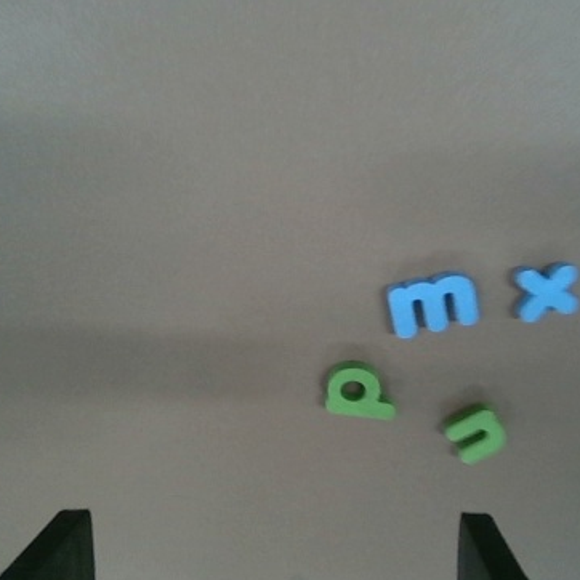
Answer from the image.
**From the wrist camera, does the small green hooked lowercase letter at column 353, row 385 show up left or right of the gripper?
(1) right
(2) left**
(1)

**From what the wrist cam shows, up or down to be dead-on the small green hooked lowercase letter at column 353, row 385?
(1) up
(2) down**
(1)

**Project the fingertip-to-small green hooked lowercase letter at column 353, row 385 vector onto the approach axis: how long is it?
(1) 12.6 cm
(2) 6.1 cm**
(1)

